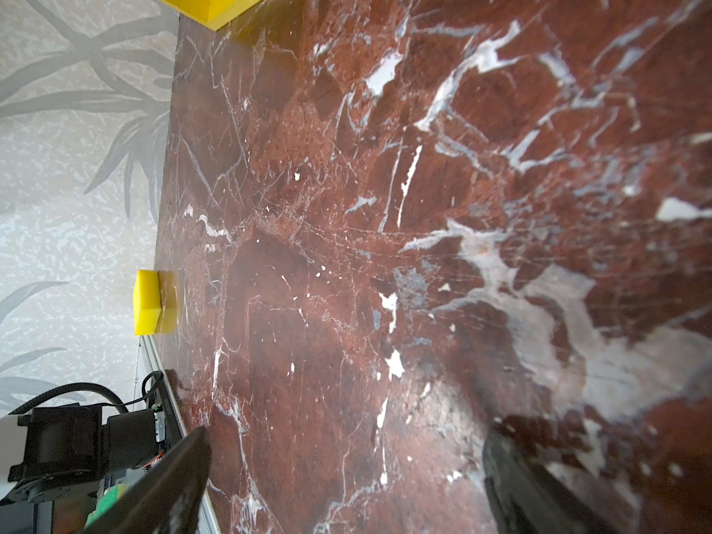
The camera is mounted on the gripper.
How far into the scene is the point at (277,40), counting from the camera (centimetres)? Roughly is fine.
23

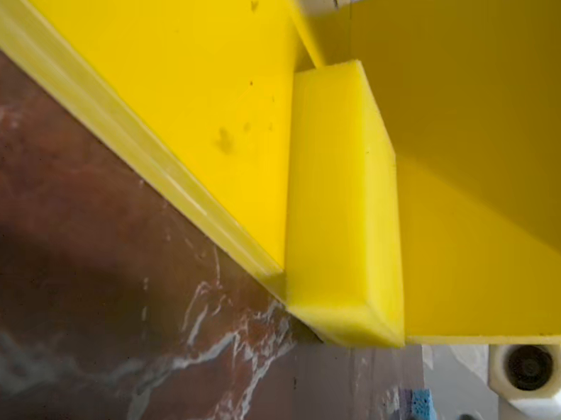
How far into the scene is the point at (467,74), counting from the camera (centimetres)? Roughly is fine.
24

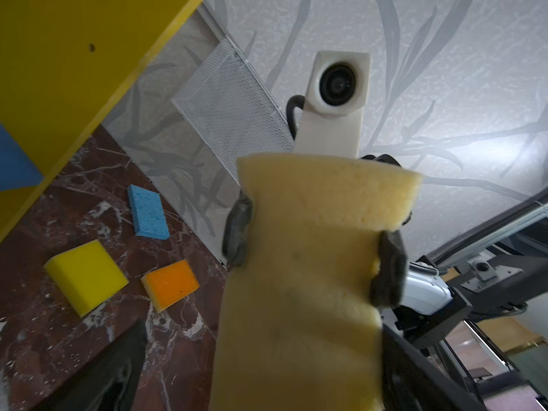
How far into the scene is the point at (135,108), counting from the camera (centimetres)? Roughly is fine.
62

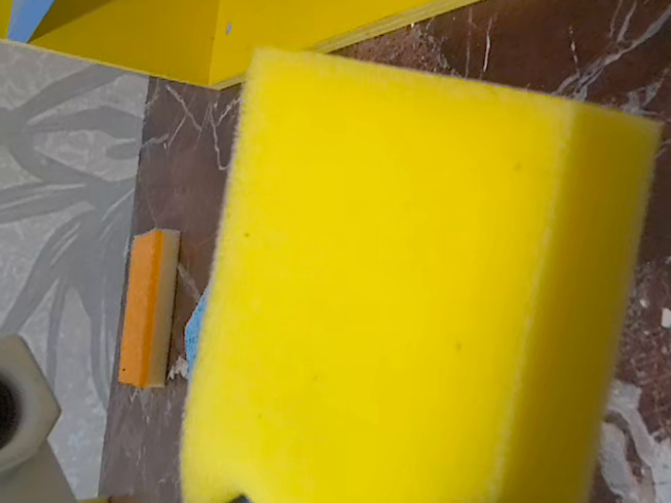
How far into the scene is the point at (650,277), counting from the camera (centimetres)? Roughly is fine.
19

